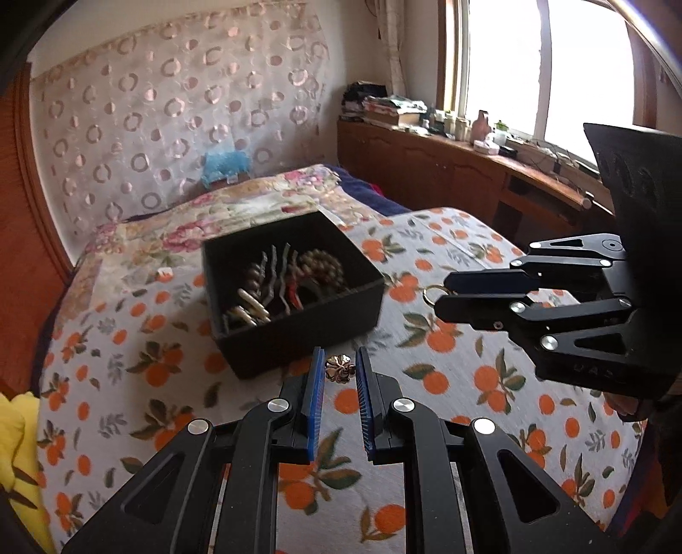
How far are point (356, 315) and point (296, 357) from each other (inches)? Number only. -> 2.2
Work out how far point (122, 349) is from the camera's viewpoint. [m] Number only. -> 0.195
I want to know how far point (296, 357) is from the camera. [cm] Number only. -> 20.0
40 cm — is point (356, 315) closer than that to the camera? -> yep
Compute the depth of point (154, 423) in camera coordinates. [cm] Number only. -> 14.9
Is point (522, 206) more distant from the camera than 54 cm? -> yep
